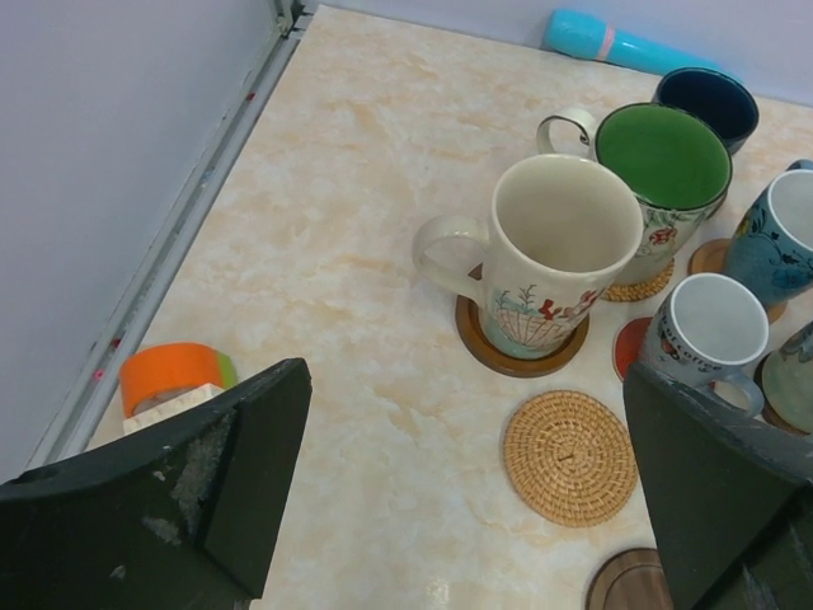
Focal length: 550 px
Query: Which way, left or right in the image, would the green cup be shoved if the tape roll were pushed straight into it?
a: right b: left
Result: a
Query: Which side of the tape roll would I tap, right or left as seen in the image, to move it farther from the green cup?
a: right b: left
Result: a
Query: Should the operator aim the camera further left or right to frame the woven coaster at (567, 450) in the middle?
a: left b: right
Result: b
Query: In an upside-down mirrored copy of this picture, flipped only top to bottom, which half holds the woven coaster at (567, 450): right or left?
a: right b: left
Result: a
